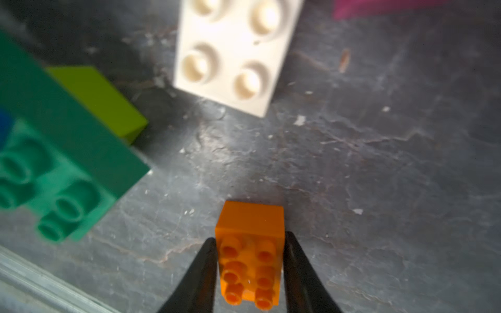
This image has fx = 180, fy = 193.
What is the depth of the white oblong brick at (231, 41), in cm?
5.5
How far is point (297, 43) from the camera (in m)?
0.07
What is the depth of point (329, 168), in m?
0.08
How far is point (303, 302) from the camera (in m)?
0.06
